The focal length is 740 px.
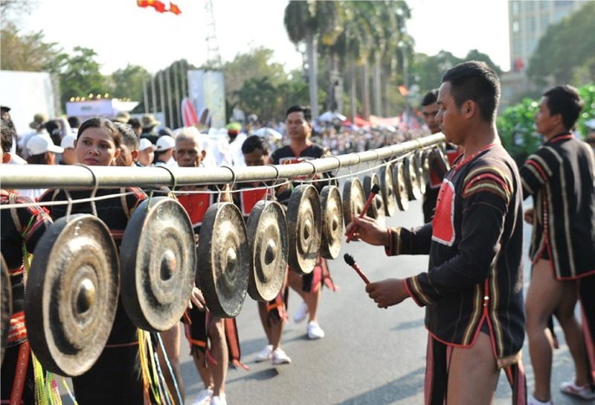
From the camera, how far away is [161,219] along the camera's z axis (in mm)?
2258

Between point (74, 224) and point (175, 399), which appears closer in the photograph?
point (74, 224)

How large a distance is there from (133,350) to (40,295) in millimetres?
1879

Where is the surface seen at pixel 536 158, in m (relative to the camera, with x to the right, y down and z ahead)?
(1.55, -0.28, 4.82)

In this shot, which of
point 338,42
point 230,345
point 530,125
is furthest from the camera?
point 338,42

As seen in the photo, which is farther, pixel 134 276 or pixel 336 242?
pixel 336 242

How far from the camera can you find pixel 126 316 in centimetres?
360

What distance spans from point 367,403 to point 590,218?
194 centimetres

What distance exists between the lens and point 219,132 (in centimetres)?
2156

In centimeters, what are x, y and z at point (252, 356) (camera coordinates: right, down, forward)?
(-38, 129, 625)

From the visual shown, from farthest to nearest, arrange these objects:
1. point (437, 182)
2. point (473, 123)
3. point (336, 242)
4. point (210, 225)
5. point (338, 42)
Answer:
point (338, 42) → point (437, 182) → point (336, 242) → point (473, 123) → point (210, 225)

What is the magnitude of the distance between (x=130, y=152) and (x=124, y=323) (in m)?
1.22

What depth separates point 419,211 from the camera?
16.7 metres

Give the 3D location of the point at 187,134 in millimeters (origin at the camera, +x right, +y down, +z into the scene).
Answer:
(-748, -461, 5043)

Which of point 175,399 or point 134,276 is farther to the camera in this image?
point 175,399

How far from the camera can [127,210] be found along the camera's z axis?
3.54 metres

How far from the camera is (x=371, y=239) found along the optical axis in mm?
3666

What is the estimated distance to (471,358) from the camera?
3041 millimetres

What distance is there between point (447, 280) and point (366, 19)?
53.1 metres

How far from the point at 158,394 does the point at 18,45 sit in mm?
40182

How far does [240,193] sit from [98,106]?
68.2 feet

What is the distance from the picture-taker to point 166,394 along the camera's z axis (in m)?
3.70

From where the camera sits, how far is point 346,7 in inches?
1922
